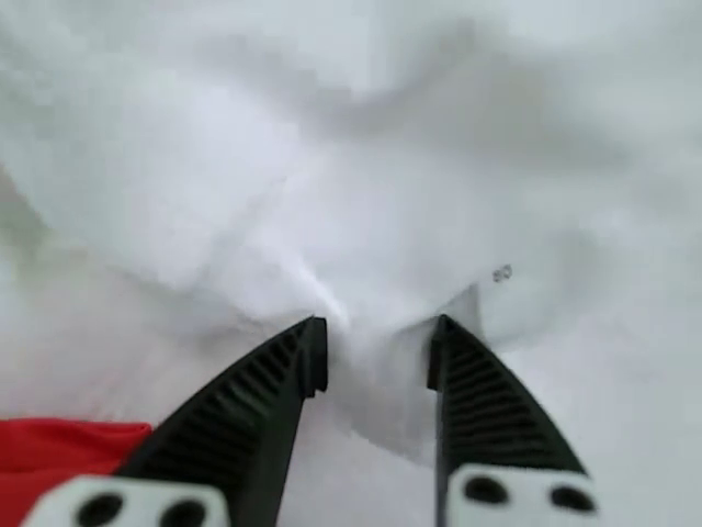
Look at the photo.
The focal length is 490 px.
measured depth of the spot at pixel (x=228, y=181) (mm) ... 122
the spot at pixel (x=187, y=507) depth from viewpoint (mm) ... 71
measured depth of the spot at pixel (x=551, y=512) (mm) ... 70
distance from camera to the spot at pixel (x=147, y=305) (mm) ... 136
range the spot at pixel (x=187, y=507) to the spot at pixel (x=336, y=143) (mm) ... 79
